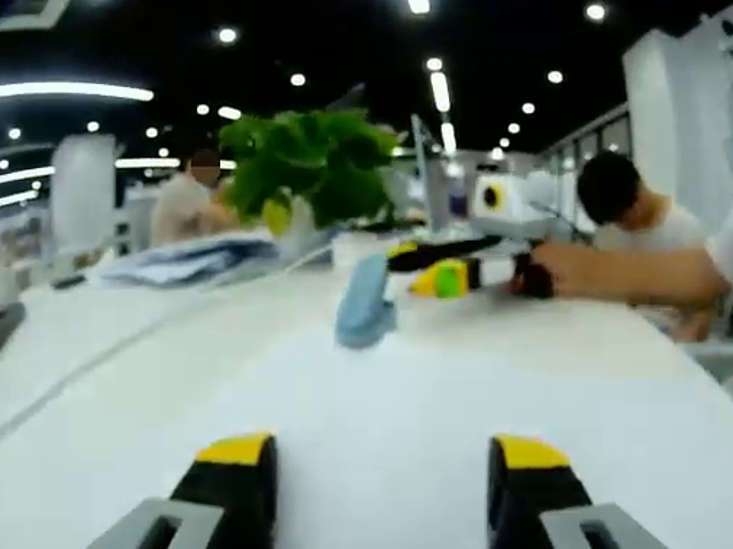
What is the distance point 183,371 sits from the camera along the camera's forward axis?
172 millimetres

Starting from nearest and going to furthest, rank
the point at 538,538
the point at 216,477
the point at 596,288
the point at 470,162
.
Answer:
1. the point at 538,538
2. the point at 216,477
3. the point at 596,288
4. the point at 470,162

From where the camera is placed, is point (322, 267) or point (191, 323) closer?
point (191, 323)

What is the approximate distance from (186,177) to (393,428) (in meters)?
1.391

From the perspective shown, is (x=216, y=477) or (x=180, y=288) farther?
(x=180, y=288)

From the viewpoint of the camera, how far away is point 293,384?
0.165m

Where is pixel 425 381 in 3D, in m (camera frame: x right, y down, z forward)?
(0.033, 0.061, 0.166)

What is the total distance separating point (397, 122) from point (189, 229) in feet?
15.807

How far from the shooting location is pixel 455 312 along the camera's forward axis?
27.8 cm

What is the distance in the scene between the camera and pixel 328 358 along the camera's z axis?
19.7cm

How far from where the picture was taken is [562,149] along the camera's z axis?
4.632 metres

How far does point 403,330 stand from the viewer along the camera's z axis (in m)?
0.239

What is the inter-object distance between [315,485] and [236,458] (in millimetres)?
36

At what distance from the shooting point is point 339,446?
117 millimetres

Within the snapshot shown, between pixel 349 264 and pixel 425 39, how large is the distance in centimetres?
358.8

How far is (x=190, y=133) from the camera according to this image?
4645mm

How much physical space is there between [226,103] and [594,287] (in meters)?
5.248

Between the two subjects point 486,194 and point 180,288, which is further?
point 180,288

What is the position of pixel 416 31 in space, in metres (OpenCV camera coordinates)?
(0.462, -2.690, 2.593)

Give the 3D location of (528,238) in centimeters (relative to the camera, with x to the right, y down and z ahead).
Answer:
(16.4, -4.0, 28.6)

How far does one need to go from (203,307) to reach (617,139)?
4664mm

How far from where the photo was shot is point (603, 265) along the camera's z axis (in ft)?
0.931

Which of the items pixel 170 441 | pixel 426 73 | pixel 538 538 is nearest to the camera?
pixel 538 538
